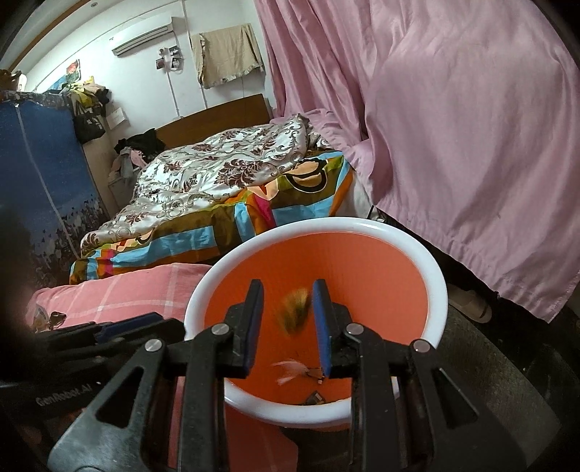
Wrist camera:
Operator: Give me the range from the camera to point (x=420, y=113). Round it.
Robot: Maybe 30 cm.
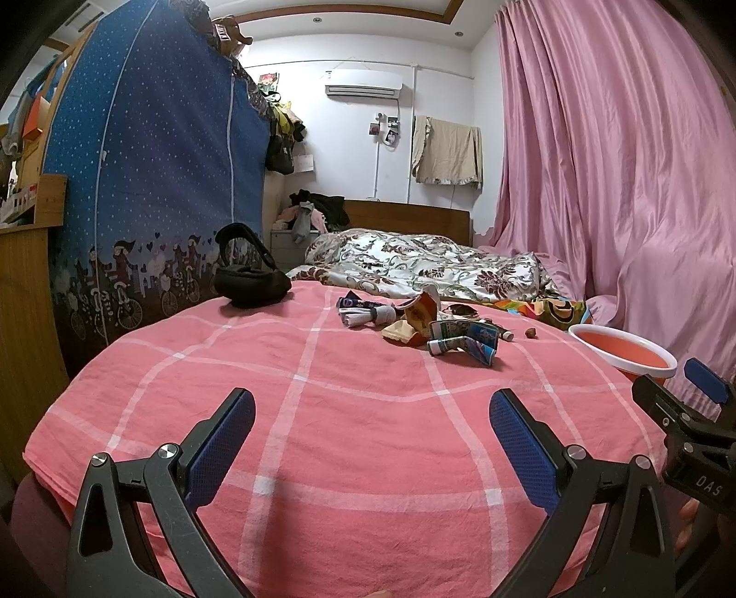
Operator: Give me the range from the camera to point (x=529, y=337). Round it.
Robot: Maybe 31 cm.
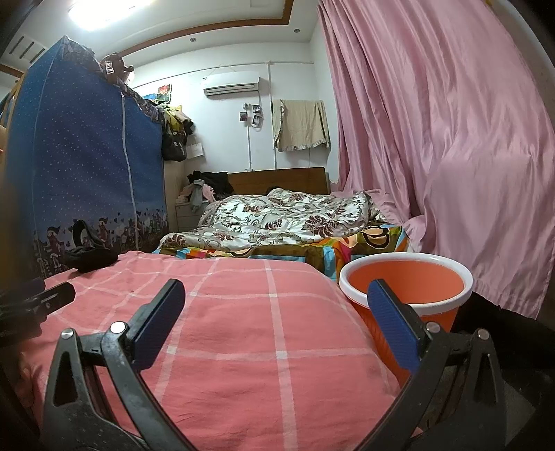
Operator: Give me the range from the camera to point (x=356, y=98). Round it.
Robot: Maybe 148 cm.
